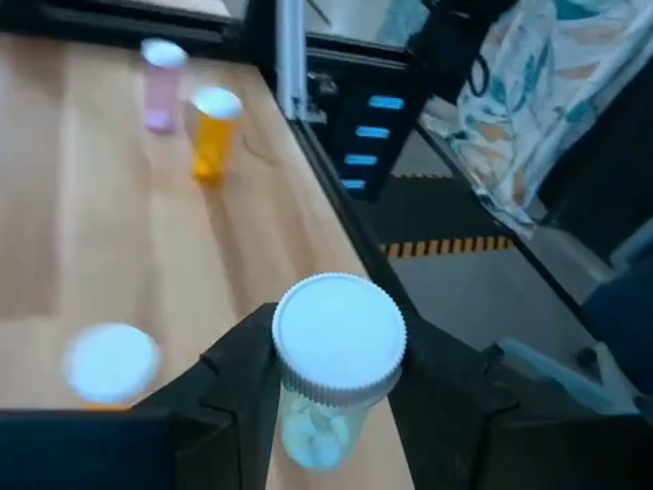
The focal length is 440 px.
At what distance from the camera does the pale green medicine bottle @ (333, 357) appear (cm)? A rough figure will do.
8 cm.
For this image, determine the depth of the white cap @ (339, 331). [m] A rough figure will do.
0.09 m.
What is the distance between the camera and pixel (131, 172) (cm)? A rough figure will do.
29 cm.
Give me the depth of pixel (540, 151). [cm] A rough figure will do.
217 cm.
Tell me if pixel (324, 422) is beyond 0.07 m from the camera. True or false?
True.
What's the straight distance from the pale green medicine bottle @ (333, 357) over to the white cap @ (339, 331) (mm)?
6 mm.
